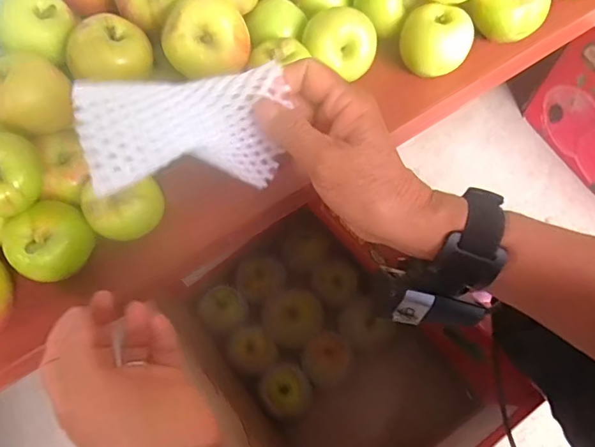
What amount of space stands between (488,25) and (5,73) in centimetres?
40.6

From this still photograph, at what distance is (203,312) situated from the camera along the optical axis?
71.6 centimetres

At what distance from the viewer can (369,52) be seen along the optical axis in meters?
0.412

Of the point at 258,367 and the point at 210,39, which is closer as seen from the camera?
the point at 210,39

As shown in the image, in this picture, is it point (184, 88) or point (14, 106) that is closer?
point (184, 88)

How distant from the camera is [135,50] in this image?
1.233 ft

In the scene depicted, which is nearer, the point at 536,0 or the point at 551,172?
the point at 536,0

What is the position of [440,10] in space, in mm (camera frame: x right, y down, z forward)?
(127, -190, 413)

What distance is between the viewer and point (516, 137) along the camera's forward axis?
88.1 cm

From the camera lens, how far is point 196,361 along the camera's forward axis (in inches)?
25.24

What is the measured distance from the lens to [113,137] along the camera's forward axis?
9.42 inches

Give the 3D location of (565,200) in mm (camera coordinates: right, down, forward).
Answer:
(482, -41, 833)

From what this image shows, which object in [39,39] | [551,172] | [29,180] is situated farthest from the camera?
[551,172]

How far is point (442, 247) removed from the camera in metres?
0.262

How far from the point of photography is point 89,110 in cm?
23.7

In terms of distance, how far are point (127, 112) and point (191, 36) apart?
13.8cm

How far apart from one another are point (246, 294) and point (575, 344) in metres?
0.514

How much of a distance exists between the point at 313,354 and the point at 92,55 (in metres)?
0.509

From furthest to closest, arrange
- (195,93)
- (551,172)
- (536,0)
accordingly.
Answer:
(551,172)
(536,0)
(195,93)

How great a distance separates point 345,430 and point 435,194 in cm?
50.9

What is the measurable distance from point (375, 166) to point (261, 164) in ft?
0.250

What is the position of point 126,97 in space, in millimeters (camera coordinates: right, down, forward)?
(-92, -68, 250)

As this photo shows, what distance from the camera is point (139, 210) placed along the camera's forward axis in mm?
355
